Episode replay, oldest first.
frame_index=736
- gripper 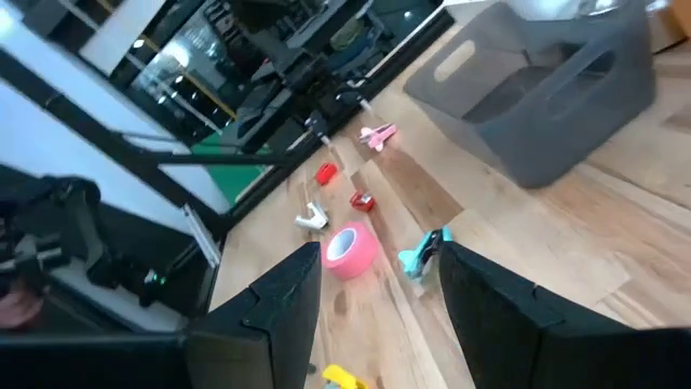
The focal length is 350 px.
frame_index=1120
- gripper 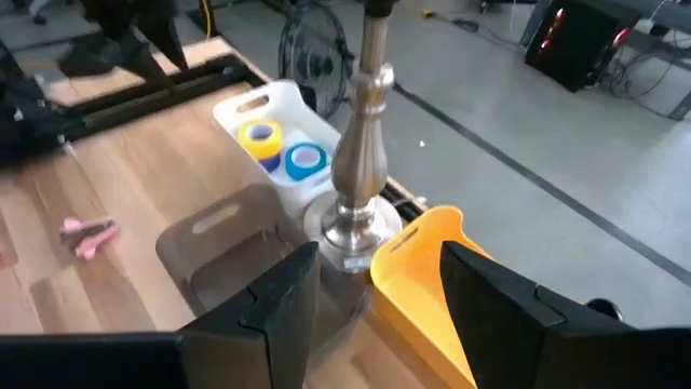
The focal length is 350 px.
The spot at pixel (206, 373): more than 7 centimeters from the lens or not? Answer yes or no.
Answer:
No.
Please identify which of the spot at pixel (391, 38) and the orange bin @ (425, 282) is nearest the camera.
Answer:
orange bin @ (425, 282)
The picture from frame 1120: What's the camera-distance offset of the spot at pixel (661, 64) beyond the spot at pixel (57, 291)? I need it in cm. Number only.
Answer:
214.8
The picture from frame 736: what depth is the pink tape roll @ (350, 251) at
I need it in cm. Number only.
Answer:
35.8
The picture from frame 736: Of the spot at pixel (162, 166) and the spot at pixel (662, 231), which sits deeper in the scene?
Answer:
spot at pixel (162, 166)
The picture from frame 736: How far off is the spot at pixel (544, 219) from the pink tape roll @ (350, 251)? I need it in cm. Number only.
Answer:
18.0
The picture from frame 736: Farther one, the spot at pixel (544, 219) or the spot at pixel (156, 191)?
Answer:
spot at pixel (156, 191)
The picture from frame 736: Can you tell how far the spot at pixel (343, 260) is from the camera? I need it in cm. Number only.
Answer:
35.8
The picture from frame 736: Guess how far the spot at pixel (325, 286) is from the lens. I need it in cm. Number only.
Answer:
39.1
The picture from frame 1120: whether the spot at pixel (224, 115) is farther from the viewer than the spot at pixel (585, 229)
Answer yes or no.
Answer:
No.
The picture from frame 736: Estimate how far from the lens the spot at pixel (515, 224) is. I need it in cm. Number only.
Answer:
27.4
